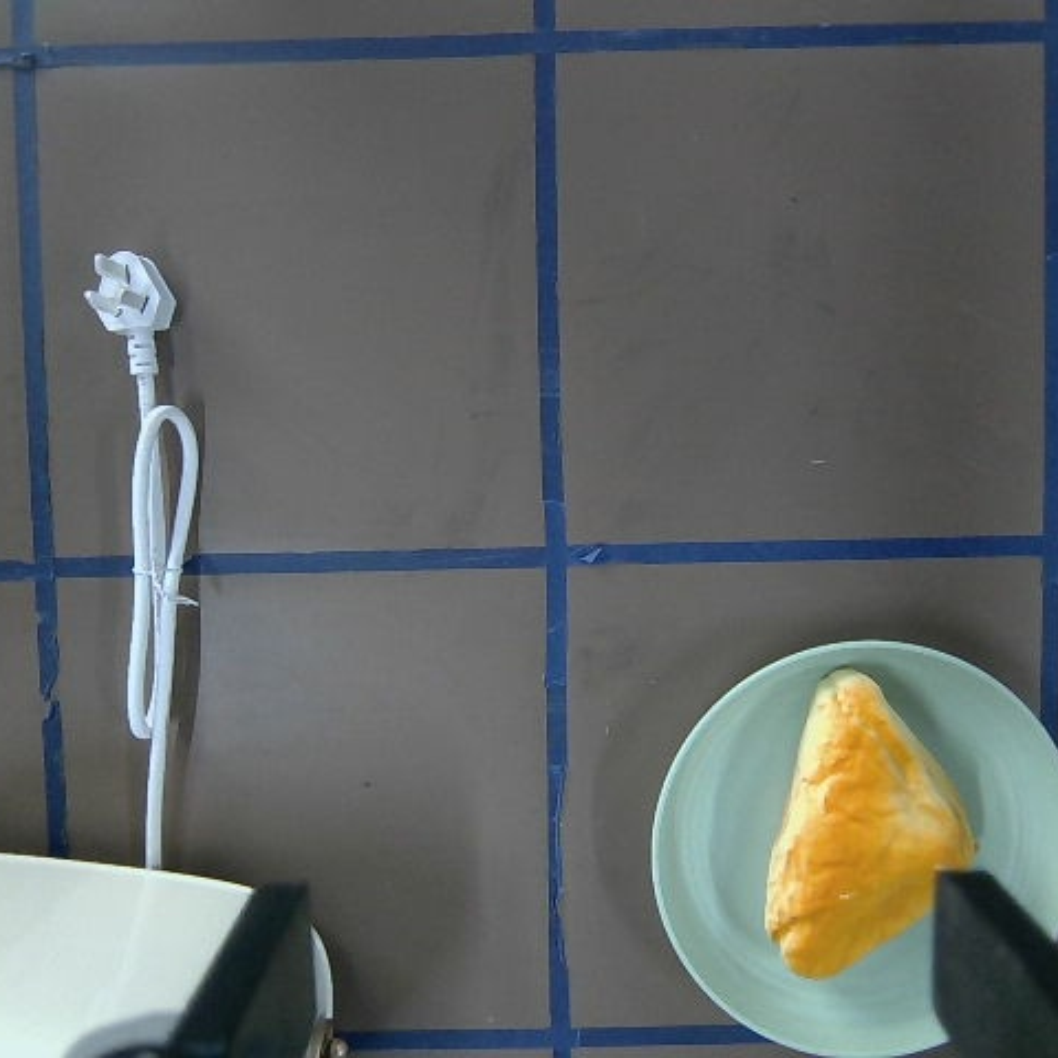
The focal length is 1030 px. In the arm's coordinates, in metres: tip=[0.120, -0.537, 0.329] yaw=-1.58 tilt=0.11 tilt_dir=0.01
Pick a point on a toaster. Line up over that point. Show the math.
Toaster: pixel (51, 948)
Spot straight below the gripper: (570, 645)
Gap right in the image ≈ -0.217 m
Gap up in the image ≈ -0.110 m
Image right, in the arm's axes = (cos(yaw), sin(yaw)) = (cos(-1.58), sin(-1.58)) = (-0.009, -1.000)
Image up, in the arm's axes = (-sin(yaw), cos(yaw)) = (1.000, -0.009)
Move = gap right × image right + gap up × image up = -0.217 × (-0.009, -1.000) + (-0.110) × (1.000, -0.009) = (-0.108, 0.218) m
New position = tip + move = (0.120, -0.537) + (-0.108, 0.218) = (0.012, -0.319) m
Length of the move = √((-0.108)² + 0.218²) = 0.243 m
Already lined up (within 0.02 m)? 0.243 ≥ 0.02, so no
